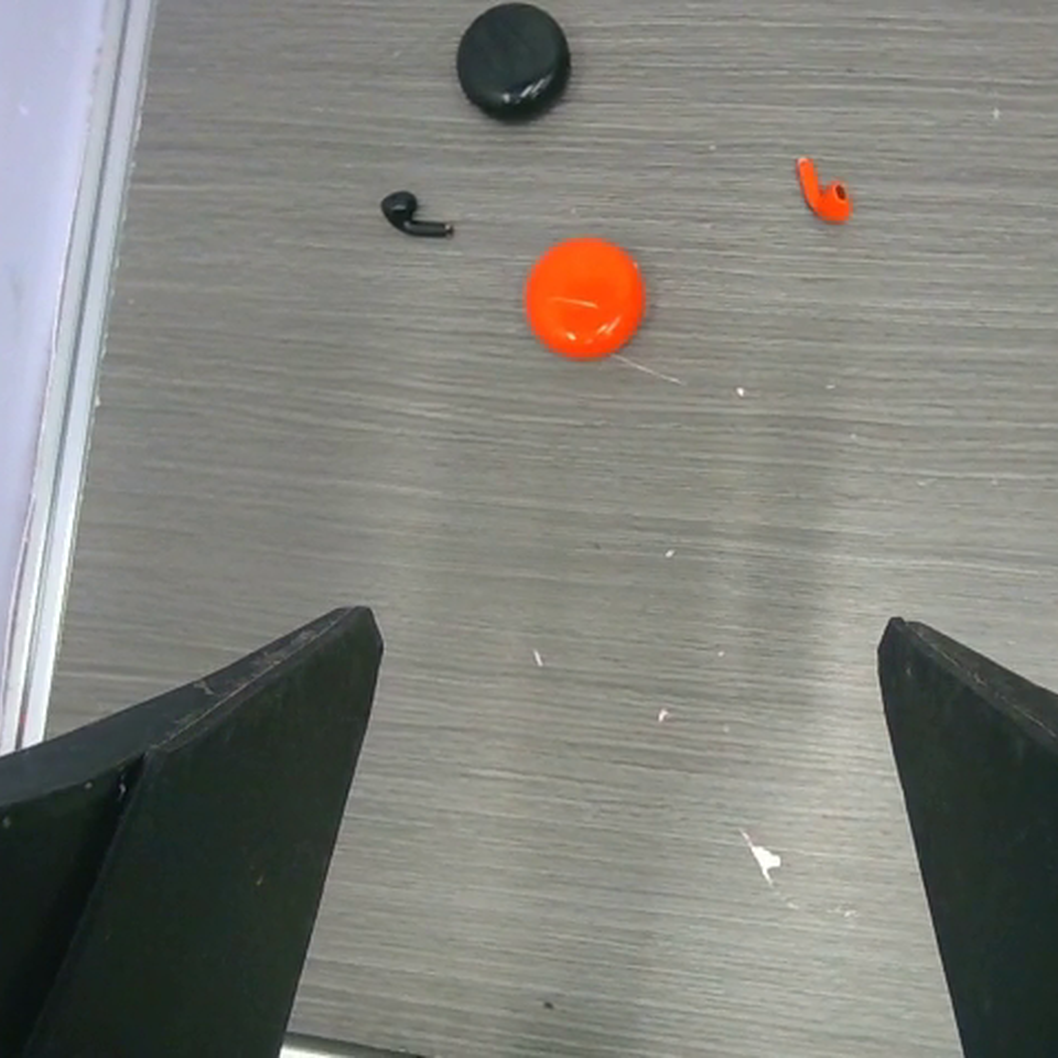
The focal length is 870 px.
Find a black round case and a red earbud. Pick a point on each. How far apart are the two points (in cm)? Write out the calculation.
Black round case: at (514, 58), depth ≈ 35.8 cm
Red earbud: at (821, 197), depth ≈ 35.1 cm
Gap in the image plane ≈ 14.0 cm
Depth gap = 35.8 - 35.1 = 0.7 cm
Straight-line distance = √(gap in the image plane² + depth gap²) = √(14.0² + 0.7²) = 14.0 cm
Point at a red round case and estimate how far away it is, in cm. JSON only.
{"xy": [585, 296], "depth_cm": 34.6}
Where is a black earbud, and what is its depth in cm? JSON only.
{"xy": [404, 212], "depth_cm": 37.1}
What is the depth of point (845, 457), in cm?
34.9
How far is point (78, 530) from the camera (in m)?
0.386
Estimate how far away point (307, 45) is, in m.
0.390
